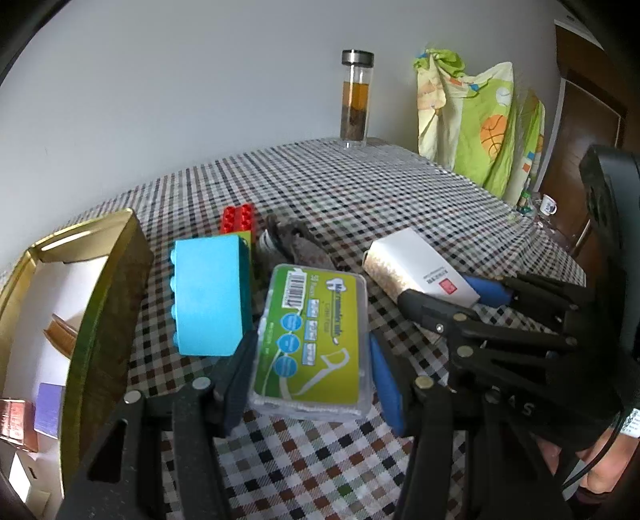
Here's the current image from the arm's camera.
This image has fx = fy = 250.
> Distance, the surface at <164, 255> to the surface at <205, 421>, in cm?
About 19.0 centimeters.
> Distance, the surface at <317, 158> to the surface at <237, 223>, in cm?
About 25.1 centimeters.
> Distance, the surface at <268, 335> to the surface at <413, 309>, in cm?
About 8.6 centimeters.
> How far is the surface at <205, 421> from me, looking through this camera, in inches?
About 2.3 inches.
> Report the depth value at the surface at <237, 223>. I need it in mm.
About 206 millimeters.
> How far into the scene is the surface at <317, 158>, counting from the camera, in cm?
About 39.0 centimeters.
